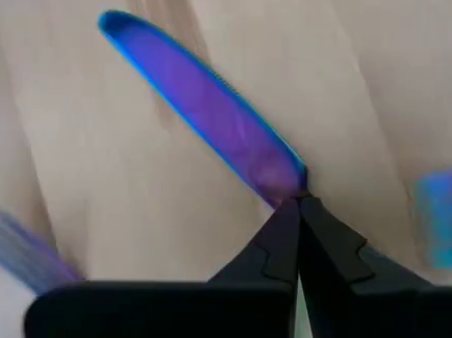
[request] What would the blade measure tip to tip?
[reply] About 3.4 in
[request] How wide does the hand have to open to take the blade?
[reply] About 0.7 in
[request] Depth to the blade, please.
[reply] About 4.2 in
